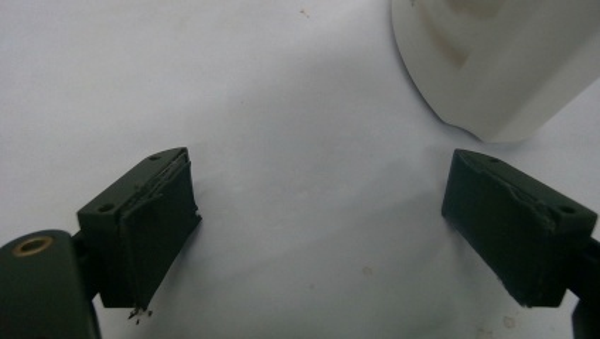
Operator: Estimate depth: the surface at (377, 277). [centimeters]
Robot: 9.8 cm.
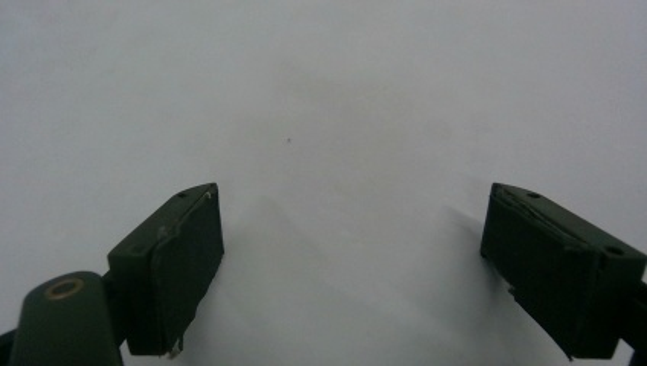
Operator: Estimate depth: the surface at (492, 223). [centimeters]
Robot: 8.4 cm.
